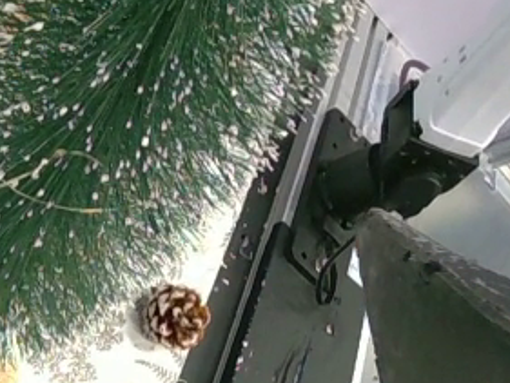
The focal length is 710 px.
So the gripper opens to 0.06 m. Is the brown pine cone near (176, 316) too wide for it?
no

Would the brown pine cone near (176, 316) have to shift to the right or to the left to be centred horizontally in the shot?
right

